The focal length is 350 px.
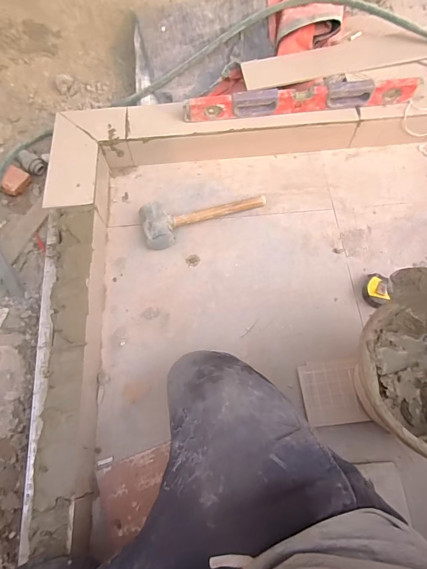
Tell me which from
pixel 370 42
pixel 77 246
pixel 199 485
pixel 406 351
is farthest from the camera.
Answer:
pixel 370 42

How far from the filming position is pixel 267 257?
0.850m

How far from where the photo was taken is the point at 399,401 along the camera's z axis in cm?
64.9

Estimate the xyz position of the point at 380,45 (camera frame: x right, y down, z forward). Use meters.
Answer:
(0.455, -0.650, 0.963)

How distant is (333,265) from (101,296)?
54.2 centimetres

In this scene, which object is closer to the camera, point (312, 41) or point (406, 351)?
point (406, 351)

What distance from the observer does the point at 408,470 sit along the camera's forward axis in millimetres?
667

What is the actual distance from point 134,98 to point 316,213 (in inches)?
26.76

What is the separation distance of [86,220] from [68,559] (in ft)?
2.080

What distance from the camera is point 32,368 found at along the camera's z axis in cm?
83.6

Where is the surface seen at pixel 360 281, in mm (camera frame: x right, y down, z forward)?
(338, -8, 818)

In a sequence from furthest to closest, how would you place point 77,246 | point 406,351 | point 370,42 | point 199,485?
point 370,42 > point 77,246 > point 406,351 > point 199,485

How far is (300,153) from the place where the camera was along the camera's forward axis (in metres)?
0.981

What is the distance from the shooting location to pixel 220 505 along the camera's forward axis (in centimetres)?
45.7

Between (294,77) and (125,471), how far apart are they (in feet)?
3.525

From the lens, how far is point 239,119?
2.957 feet

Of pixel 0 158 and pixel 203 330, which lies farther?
pixel 0 158

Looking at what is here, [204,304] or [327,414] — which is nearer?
[327,414]

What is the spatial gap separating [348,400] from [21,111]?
126.4cm

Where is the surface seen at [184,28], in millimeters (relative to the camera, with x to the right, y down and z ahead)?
(-83, -740, 1022)

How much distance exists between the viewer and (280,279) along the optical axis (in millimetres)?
832

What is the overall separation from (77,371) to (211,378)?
1.013 ft

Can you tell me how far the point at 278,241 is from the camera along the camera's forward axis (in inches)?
33.94
